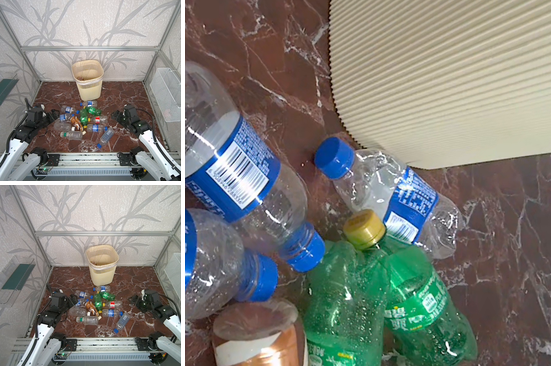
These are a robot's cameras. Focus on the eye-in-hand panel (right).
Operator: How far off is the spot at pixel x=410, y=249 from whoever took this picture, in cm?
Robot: Close to 37.0 cm.
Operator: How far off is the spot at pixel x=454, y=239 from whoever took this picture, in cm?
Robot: Close to 43.2 cm.
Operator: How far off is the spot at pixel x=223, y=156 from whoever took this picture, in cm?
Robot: Close to 23.2 cm.
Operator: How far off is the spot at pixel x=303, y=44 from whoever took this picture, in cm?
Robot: Close to 38.6 cm.
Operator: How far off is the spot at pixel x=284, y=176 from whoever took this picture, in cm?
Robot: Close to 26.7 cm.
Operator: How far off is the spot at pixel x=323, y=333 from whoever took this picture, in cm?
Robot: Close to 29.7 cm.
